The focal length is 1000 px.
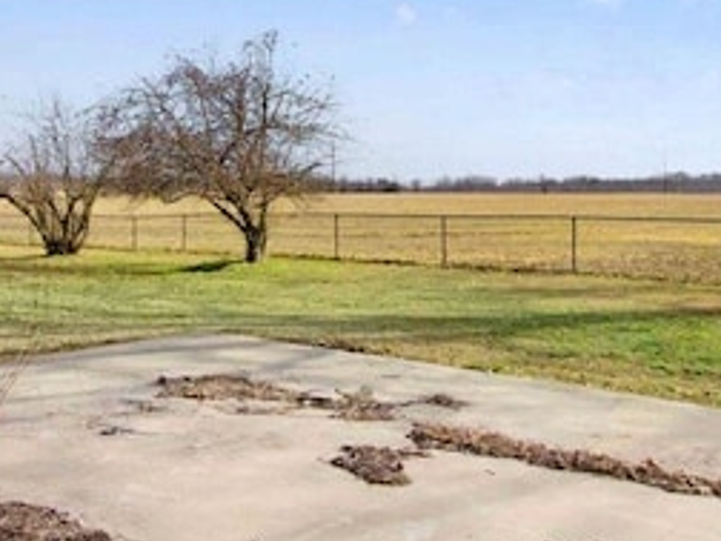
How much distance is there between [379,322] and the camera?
1153 cm

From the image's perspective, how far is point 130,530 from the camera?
13.6 feet

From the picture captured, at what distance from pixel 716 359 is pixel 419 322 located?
3.31 m

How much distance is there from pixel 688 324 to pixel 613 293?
3502mm

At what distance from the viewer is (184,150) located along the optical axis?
20.2 metres

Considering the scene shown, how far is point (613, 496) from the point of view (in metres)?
4.81

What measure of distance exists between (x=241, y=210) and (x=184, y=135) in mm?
1951

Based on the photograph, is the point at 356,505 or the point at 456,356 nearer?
the point at 356,505

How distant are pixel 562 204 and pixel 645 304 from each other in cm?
6807

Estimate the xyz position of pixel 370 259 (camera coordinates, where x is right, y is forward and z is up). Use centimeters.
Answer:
(16, 2204, 29)

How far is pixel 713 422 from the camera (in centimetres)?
657

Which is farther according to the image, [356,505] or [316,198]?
[316,198]

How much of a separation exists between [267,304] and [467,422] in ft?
24.0

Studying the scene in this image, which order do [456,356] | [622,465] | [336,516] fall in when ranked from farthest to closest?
[456,356] → [622,465] → [336,516]

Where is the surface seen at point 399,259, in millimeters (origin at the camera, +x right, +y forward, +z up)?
(797, 22718, 298)

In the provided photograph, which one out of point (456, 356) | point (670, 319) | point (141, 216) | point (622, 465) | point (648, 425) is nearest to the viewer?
point (622, 465)

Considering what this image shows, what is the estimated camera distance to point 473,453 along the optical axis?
5519 millimetres

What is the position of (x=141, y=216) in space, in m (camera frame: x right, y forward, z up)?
(-9.34, 41.48, 2.30)

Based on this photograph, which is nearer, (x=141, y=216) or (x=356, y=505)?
(x=356, y=505)

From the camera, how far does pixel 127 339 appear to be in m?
9.55

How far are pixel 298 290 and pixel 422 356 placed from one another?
6725 millimetres

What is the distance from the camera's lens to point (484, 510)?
455 cm

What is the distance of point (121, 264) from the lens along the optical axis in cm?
2048
